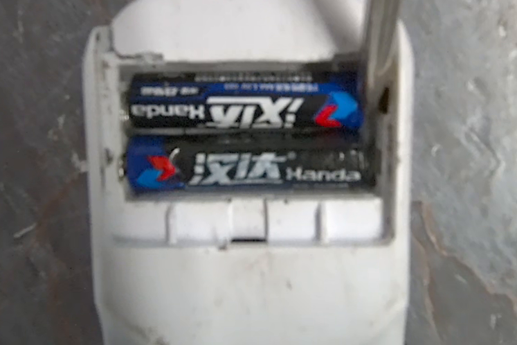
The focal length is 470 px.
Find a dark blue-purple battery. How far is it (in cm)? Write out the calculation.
Position in the image: (290, 101)
Edges: (126, 105), (358, 100)
Apparent size = √((358 − 126)² + (105 − 100)²) = 232 px
True size ≈ 3.9 cm
Distance = focal length × true size / apparent size = 470 × 3.9 / 232 = 7.9 cm
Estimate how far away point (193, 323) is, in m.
0.08
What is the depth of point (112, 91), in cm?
7.9
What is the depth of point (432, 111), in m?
0.09
